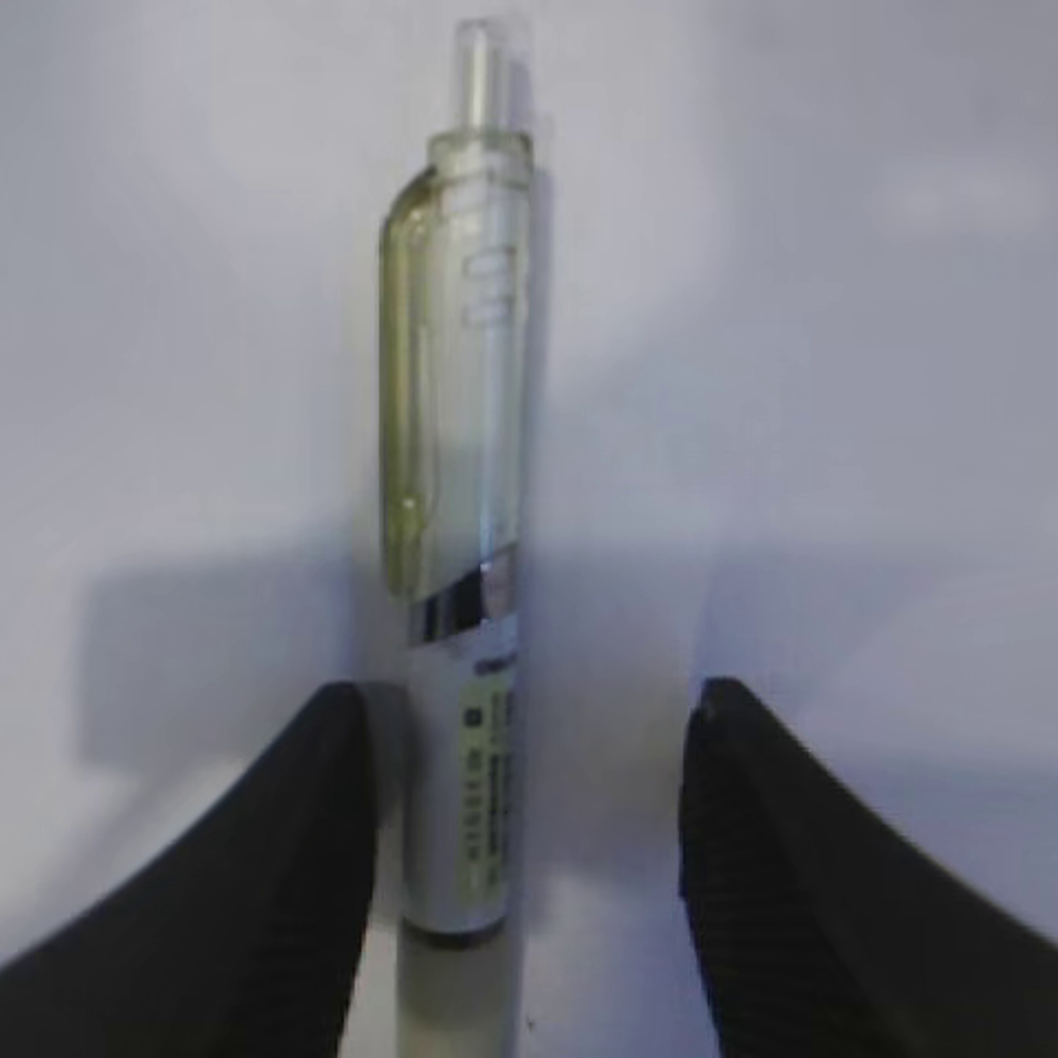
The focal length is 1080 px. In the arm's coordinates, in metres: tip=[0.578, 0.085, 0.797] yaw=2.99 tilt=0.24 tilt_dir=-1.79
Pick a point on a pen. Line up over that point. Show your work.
Pen: at (459, 554)
Going straight down, the gripper lands at: (522, 714)
Offset right in the picture ≈ -0.007 m
Offset up in the picture ≈ 0.019 m
Picture right, in the arm's axes = (cos(yaw), sin(yaw)) = (cos(2.99), sin(2.99)) = (-0.989, 0.151)
Picture up, in the arm's axes = (-sin(yaw), cos(yaw)) = (-0.151, -0.989)
Move = offset right * picture right + offset up * picture up = -0.007 * (-0.989, 0.151) + 0.019 * (-0.151, -0.989) = (0.004, -0.020) m
Goal = tip + move = (0.578, 0.085) + (0.004, -0.020) = (0.582, 0.065) m
Length of the move = sqrt(0.004^2 + (-0.020)^2) = 0.02040 m
Lined up to begin with (within 0.02 m)? 0.02040 >= 0.02, so no
